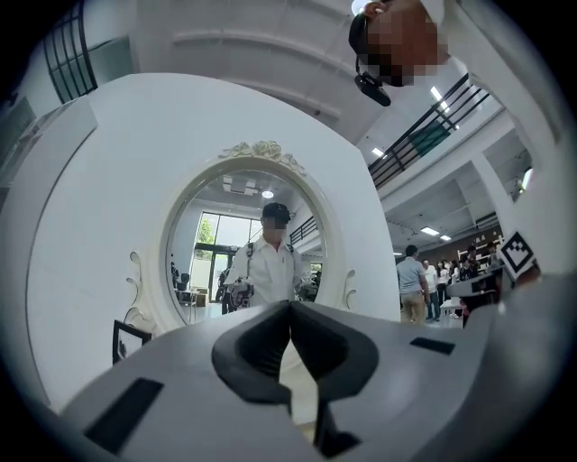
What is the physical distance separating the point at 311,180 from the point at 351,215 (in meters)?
0.228

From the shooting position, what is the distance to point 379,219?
628 millimetres

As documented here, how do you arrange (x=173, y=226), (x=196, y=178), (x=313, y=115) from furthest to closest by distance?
1. (x=313, y=115)
2. (x=196, y=178)
3. (x=173, y=226)

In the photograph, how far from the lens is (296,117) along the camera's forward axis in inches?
27.36

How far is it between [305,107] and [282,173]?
15.408 feet

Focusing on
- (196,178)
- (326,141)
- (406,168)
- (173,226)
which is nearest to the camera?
(173,226)

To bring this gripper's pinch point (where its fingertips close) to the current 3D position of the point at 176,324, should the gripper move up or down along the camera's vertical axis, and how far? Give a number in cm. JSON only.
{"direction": "down", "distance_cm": 14.3}

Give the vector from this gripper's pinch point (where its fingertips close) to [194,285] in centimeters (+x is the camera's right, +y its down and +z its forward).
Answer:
(-23.7, 7.8, 17.5)

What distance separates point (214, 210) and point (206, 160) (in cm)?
16.8

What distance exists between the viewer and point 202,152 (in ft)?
1.210

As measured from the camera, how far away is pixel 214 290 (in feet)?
0.990

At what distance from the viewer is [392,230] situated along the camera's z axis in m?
3.452

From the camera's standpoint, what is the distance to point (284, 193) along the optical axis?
46.5 centimetres

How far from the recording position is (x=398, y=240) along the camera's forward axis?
3.920 meters

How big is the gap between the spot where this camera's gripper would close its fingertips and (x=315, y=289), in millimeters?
291

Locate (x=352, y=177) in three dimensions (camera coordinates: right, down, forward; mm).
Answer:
(348, -296, 656)

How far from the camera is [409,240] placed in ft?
12.954

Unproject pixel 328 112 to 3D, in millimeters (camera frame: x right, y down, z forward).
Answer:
(1334, -3854, 3405)

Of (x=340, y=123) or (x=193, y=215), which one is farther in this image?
(x=340, y=123)

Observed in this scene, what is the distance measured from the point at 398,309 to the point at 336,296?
1.501 ft

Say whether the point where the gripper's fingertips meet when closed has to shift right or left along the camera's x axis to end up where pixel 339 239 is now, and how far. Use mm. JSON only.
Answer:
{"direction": "right", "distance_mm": 162}

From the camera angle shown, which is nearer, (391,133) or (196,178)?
(196,178)

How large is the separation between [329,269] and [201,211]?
41.4 centimetres

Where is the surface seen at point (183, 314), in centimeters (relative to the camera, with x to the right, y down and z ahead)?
(-24.5, 19.4, 24.6)

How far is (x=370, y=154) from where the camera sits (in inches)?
171.99

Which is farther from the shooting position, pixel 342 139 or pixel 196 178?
pixel 342 139

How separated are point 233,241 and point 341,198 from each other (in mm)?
459
